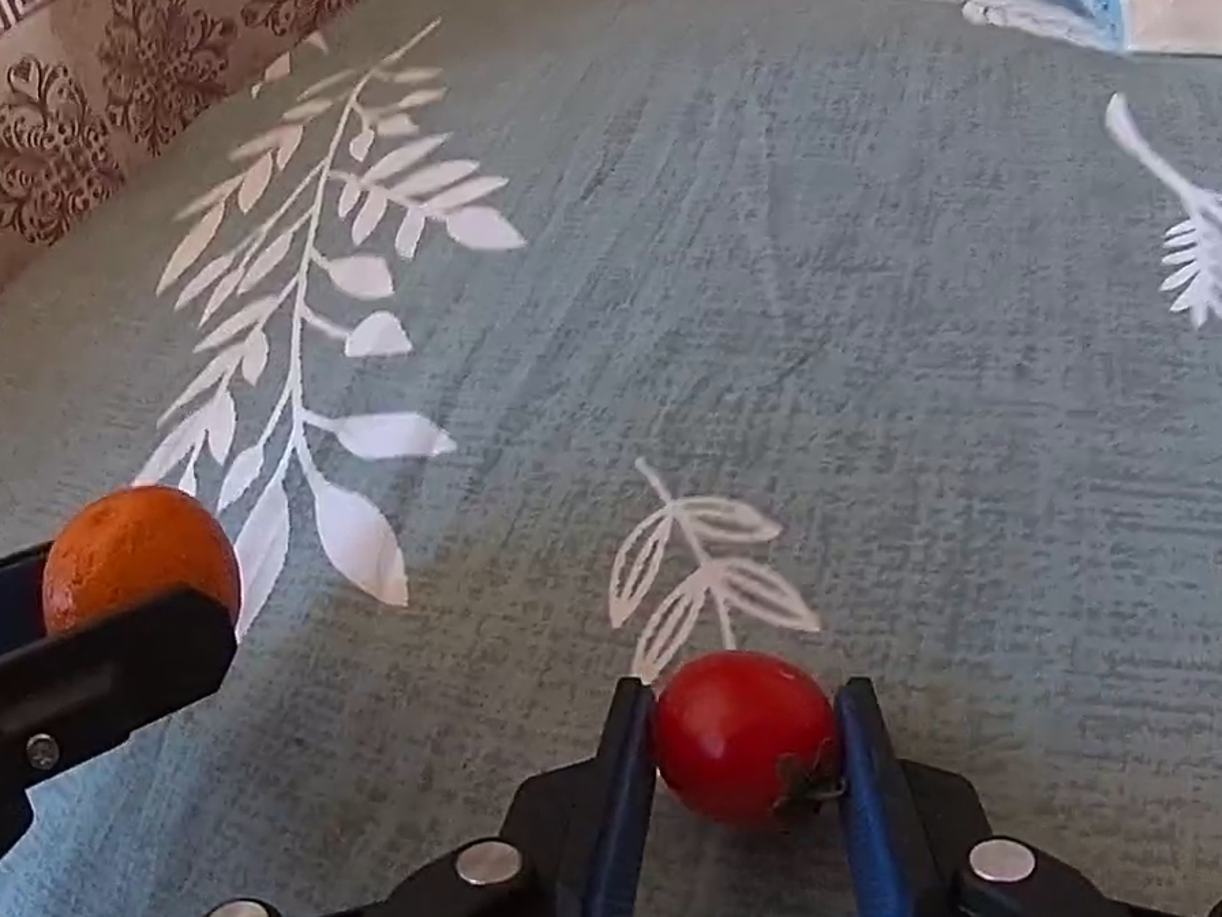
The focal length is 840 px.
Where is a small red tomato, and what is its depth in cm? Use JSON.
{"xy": [742, 725], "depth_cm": 11.0}
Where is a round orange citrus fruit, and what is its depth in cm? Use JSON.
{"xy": [128, 546], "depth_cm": 10.8}
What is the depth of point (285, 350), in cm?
23.3
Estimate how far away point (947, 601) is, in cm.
14.4
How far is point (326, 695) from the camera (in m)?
0.154
